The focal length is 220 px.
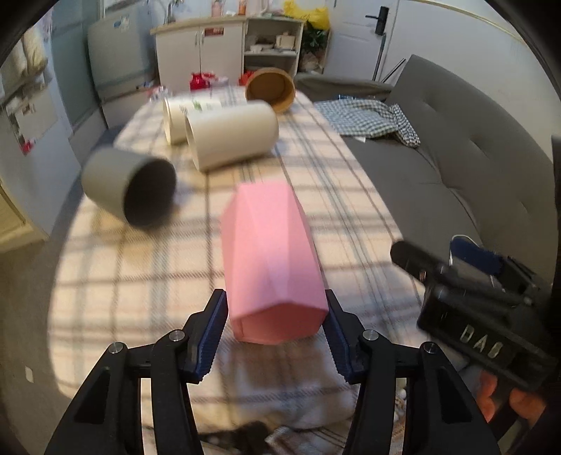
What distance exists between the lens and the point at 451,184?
62.9 cm

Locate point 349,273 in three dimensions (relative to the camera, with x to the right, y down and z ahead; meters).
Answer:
(0.069, 0.030, 0.184)

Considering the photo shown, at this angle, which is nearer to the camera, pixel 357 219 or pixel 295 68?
pixel 357 219

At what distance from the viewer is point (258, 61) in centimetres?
142.9

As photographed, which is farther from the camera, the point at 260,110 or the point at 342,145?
the point at 342,145

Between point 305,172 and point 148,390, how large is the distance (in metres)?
0.28

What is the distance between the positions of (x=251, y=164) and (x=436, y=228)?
574 mm

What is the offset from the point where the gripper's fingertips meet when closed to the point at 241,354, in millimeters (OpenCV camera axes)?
(-22, 48, 8)

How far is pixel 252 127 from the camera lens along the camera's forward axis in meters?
0.22

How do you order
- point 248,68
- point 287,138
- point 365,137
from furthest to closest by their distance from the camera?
point 248,68 > point 365,137 > point 287,138

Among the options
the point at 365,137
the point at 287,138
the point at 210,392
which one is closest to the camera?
the point at 210,392

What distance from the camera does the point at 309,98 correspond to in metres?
0.87

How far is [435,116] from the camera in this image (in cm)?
61.8

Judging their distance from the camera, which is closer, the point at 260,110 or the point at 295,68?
the point at 260,110

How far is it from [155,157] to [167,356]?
0.16 m

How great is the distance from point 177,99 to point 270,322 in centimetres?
30.5

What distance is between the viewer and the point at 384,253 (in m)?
0.20

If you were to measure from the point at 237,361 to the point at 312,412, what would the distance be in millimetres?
68

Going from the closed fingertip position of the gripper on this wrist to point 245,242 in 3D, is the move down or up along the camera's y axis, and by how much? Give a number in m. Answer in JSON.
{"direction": "up", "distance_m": 0.033}

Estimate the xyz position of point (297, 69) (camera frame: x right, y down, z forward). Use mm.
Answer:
(238, -1669, 1613)

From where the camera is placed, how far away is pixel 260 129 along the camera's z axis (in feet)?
0.73

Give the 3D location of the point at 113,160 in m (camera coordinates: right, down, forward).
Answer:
(-0.148, -0.073, 0.150)

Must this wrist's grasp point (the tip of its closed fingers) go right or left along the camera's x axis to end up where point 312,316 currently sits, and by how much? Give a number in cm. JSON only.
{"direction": "right", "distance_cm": 2.0}

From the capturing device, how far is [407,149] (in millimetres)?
746

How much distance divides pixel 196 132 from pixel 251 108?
0.07m

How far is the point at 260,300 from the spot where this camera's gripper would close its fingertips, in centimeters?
4.0

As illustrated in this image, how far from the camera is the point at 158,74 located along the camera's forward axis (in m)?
1.29
